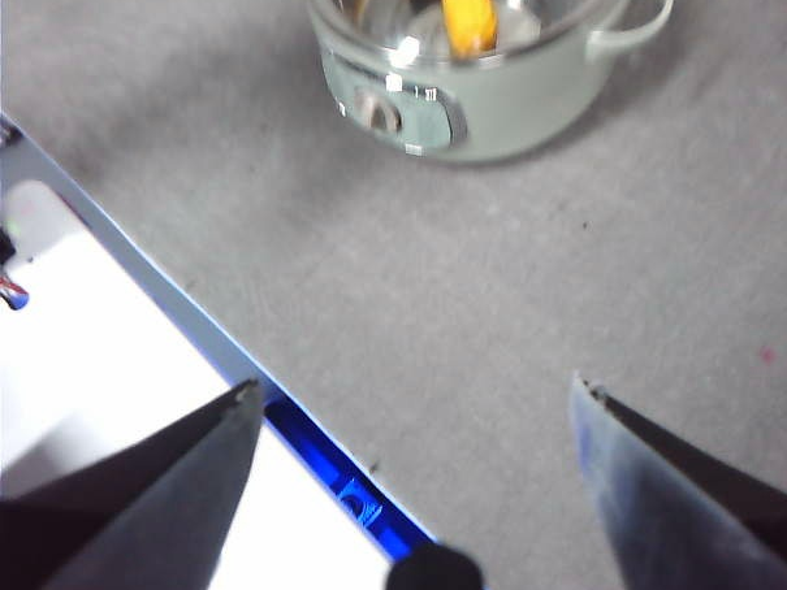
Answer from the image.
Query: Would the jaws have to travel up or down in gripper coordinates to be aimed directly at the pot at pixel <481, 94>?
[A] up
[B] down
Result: A
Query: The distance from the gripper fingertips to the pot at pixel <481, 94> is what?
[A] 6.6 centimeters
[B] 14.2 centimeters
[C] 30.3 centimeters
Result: C
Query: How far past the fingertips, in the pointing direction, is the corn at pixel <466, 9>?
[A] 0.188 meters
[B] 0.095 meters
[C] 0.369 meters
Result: C
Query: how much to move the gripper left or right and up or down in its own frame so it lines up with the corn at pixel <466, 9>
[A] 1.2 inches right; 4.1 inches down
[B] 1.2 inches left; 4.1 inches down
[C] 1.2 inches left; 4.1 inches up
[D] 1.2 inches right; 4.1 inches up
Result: D
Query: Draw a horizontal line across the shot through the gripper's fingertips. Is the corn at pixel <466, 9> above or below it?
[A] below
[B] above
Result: B
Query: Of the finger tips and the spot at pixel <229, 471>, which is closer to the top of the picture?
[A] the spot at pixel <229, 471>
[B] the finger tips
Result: B
